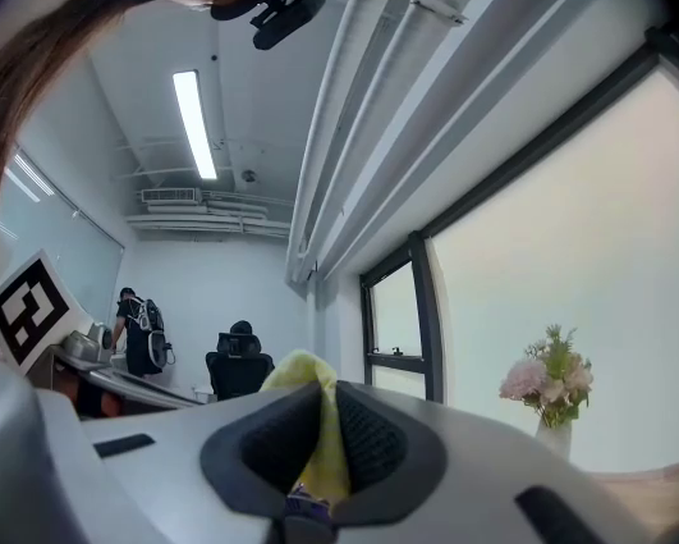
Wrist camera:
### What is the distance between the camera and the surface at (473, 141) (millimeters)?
636 millimeters

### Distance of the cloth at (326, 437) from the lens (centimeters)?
8 centimeters

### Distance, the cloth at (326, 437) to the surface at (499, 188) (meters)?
1.20 meters

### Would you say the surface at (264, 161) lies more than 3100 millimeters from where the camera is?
no

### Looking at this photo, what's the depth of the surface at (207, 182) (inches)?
102 inches

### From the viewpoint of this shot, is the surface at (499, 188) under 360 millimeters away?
no

